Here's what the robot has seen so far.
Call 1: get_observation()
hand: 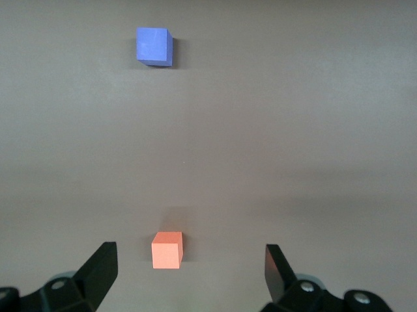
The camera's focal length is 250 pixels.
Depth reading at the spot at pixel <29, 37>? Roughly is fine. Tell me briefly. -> 0.55 m from the camera.
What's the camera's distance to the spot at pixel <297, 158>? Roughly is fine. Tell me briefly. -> Approximately 0.58 m.
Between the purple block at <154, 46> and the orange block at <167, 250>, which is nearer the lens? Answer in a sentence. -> The purple block sits closer.
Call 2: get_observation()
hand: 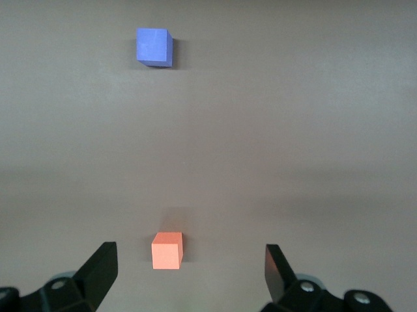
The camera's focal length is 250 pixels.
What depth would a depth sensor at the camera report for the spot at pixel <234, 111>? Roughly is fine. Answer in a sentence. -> I'd estimate 0.56 m.
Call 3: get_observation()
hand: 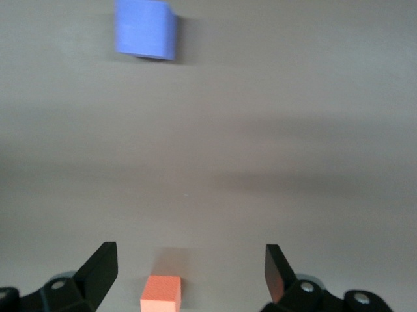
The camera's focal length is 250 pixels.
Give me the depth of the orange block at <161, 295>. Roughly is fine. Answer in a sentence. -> It's roughly 0.44 m from the lens.
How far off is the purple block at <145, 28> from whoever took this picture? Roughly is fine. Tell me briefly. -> 0.30 m from the camera.
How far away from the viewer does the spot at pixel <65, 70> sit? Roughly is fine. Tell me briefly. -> Approximately 0.37 m.
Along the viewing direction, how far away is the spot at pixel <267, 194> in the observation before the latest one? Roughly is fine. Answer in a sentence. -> I'd say 0.60 m.
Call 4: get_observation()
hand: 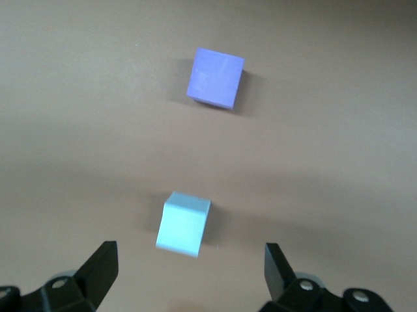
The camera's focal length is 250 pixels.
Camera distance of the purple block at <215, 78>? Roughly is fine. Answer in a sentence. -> It's roughly 0.32 m from the lens.
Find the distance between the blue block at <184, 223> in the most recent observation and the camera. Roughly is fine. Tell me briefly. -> Looks like 0.32 m.
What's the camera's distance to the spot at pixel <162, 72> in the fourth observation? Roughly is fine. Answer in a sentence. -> That's 0.37 m.
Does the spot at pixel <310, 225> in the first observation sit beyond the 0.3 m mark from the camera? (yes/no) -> yes
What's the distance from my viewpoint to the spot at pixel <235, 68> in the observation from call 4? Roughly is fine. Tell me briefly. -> Close to 0.31 m.
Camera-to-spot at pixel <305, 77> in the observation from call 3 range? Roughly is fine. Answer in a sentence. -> That's 0.37 m.
